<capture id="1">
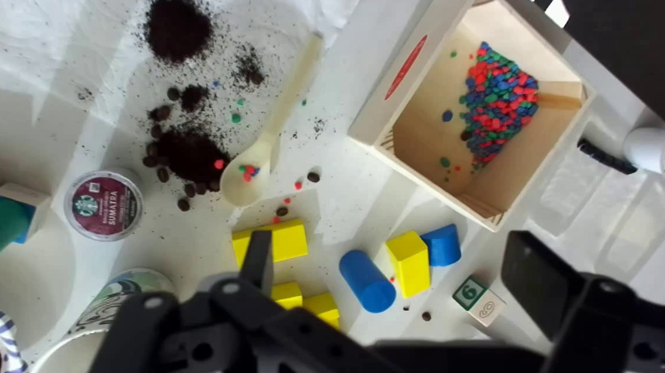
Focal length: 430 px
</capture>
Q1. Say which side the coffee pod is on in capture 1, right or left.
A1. left

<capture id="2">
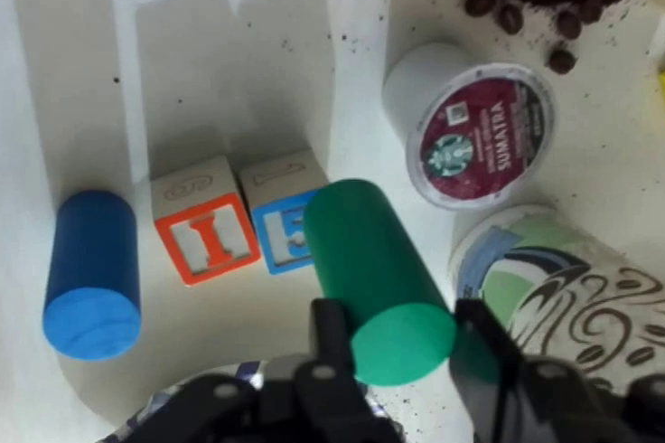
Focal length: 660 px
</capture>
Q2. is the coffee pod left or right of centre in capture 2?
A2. right

